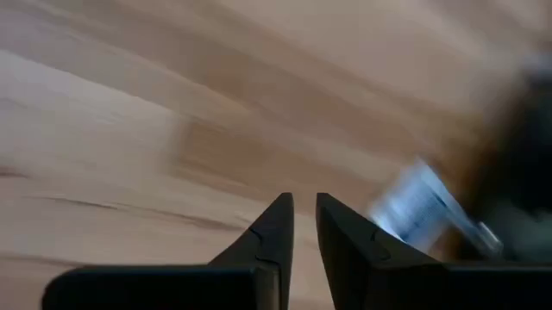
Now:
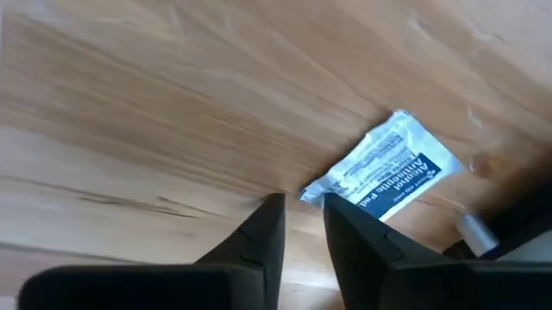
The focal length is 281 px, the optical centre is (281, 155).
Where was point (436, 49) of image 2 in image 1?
[373, 94]
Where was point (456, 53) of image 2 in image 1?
[385, 94]
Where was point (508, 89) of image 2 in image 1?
[423, 108]
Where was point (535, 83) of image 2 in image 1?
[436, 103]
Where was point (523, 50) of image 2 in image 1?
[419, 87]
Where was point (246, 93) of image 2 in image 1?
[285, 130]
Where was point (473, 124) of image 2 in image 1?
[415, 131]
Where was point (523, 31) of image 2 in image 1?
[413, 79]
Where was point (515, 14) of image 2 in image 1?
[404, 72]
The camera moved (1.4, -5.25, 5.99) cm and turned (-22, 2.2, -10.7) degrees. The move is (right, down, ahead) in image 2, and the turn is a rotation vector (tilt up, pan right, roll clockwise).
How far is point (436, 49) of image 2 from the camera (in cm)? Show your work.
In image 1: (373, 94)
Lens distortion: small
Corrected for the turn = (373, 94) rotated by (22, -2.2, 10.7) degrees = (397, -12)
Shift in y = -12 − 49 = -61 px
Pixels from centre = -12 − 155 = -167 px
Depth = (focal length × move down − pixels from centre × move ahead) ÷ shift = (281 × (-5.25) − (-167) × 5.99) ÷ (-61) = (-1475.25 − (-1000.33)) ÷ (-61) = -474.92 ÷ (-61) = 7.8 cm
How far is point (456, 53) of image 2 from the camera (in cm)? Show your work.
In image 1: (385, 94)
Lens distortion: small
Corrected for the turn = (385, 94) rotated by (22, -2.2, 10.7) degrees = (410, -9)
Shift in y = -9 − 53 = -62 px
Pixels from centre = -9 − 155 = -164 px
Depth = (focal length × move down − pixels from centre × move ahead) ÷ shift = (281 × (-5.25) − (-164) × 5.99) ÷ (-62) = (-1475.25 − (-982.36)) ÷ (-62) = -492.89 ÷ (-62) = 7.9 cm
